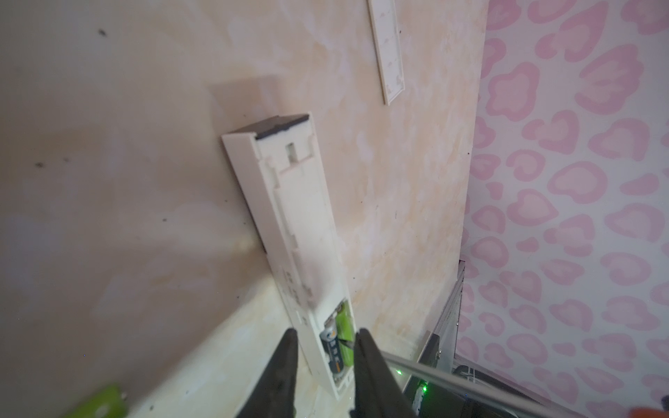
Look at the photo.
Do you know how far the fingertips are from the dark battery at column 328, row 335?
Estimated at 2.9 centimetres.
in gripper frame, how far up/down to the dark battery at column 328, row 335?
The gripper should go 2.2 centimetres down.
